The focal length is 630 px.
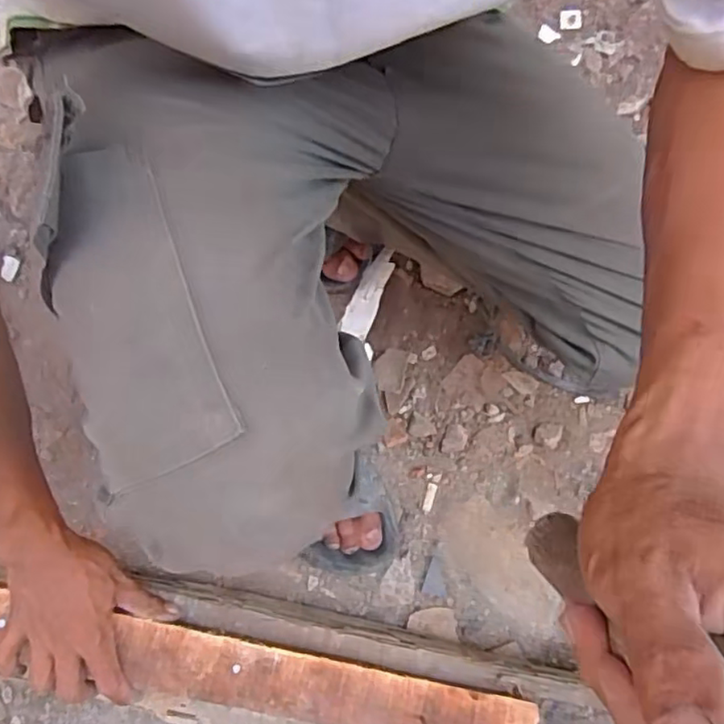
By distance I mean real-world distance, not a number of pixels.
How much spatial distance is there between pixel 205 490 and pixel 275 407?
0.036 meters

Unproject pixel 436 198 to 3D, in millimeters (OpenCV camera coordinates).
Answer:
(58, -126, 520)

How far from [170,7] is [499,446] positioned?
55.4 centimetres

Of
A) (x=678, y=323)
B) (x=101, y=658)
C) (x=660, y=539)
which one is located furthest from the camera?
(x=101, y=658)

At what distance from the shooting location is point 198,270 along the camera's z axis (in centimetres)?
23.5

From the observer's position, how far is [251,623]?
1.784 ft

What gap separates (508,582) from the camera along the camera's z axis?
66.5 centimetres

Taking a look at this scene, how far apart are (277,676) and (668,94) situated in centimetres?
48.6

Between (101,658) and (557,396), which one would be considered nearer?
(101,658)

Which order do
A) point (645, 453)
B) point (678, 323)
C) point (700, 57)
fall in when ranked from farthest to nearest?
point (700, 57), point (678, 323), point (645, 453)

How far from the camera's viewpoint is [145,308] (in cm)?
22.4

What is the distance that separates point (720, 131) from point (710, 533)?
189 millimetres

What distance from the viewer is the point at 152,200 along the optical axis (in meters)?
0.260

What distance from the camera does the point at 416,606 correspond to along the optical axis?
2.121ft

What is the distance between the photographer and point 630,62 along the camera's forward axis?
33.93 inches

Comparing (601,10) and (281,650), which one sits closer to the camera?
(281,650)

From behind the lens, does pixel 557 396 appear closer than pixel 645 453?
No

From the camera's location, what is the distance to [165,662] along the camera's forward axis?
497 mm

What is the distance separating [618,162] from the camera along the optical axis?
50.3cm

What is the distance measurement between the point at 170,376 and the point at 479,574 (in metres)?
0.546

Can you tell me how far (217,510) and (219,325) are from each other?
2.54 inches

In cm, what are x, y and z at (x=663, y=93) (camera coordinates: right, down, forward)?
(14.8, -12.9, 33.2)

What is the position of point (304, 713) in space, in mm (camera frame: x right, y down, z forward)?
(-49, 298, 493)
